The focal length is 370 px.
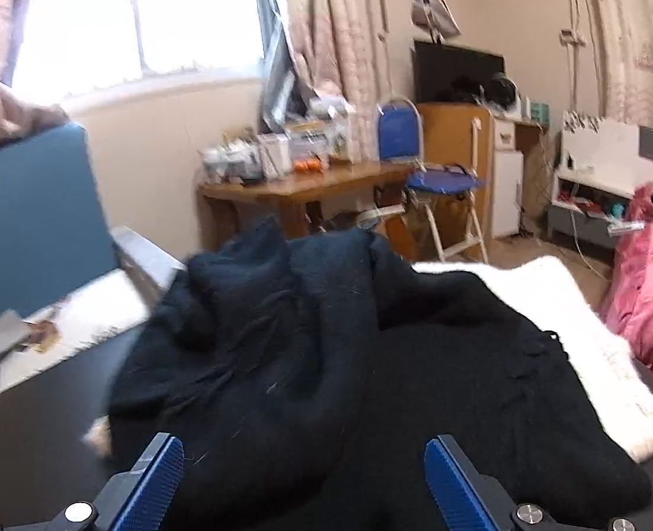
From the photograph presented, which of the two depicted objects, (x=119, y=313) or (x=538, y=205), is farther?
(x=538, y=205)

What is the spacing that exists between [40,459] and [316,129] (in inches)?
44.51

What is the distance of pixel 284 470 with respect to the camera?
134mm

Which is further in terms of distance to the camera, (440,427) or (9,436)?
(9,436)

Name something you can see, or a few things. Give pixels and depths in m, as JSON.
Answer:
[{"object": "dark navy knitted garment", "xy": [333, 347], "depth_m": 0.168}]

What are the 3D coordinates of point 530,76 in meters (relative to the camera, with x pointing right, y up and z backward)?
(1.384, 1.361, -1.988)

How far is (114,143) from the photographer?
996 mm

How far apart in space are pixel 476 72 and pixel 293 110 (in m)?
1.26

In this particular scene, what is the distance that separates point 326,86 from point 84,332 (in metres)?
1.14

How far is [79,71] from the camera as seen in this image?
0.88 m

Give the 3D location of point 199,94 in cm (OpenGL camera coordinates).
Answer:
(-43.0, 63.1, -115.0)

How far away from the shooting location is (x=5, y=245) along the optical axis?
0.61 meters

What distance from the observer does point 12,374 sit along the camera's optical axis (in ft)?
1.44

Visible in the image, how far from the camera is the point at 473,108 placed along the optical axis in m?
1.53

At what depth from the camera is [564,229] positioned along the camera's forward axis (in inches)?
72.25

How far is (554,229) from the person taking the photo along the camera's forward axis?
6.242ft

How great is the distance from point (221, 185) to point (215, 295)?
0.98 metres

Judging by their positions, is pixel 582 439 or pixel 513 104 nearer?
pixel 582 439
